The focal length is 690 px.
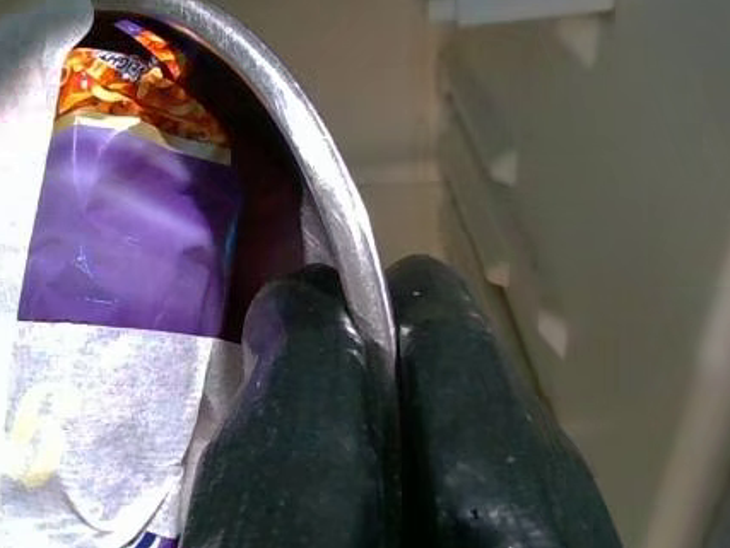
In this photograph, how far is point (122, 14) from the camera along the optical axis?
0.12 metres

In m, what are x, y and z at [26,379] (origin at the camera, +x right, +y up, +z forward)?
(-0.055, -0.017, 0.109)

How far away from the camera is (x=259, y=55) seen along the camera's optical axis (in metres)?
0.10

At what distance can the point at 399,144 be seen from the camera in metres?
0.46

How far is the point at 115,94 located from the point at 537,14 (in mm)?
105

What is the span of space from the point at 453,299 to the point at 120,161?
0.212 ft

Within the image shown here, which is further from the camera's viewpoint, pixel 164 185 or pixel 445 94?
pixel 445 94

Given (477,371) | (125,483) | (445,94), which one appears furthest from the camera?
(445,94)

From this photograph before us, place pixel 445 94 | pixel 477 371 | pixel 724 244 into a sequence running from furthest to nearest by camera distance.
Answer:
pixel 445 94 > pixel 724 244 > pixel 477 371

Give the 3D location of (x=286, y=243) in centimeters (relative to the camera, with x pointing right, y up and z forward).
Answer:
(-1.4, 0.5, 11.9)

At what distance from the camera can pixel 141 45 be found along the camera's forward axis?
0.12m

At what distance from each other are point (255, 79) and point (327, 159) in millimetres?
22

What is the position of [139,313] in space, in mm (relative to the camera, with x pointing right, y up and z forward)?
(-37, -6, 112)

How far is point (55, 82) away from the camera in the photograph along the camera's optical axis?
0.12 metres

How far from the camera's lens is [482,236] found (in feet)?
1.21

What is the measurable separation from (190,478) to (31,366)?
0.03 m

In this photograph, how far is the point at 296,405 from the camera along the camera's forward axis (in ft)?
0.21

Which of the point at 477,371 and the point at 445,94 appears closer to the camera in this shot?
the point at 477,371

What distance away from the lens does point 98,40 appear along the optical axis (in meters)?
0.12

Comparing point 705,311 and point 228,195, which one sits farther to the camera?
point 705,311

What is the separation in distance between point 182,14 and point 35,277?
5.1cm

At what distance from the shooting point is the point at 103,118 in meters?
0.12
